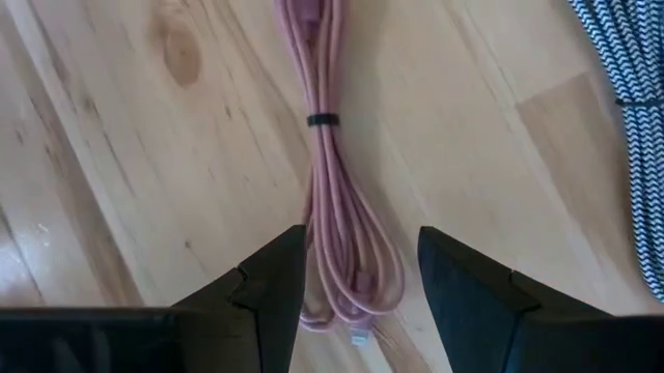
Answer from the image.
How much distance separates the camera from the point at [573, 132] in cm?
13.6 centimeters
Could you estimate how far the wooden table at [126, 155] is from the camera in cm?
15.1 centimeters
Can you tell how far the point at [130, 15] is from the camera in cm?
15.3 centimeters
How much distance separates the camera from the point at [381, 232] in cm?
13.9 centimeters
distance camera the point at [161, 189]
Answer in cm.
14.9 centimeters
Depth comparison between the point at [439, 289] and the point at [308, 210]: which is farther?
the point at [308, 210]
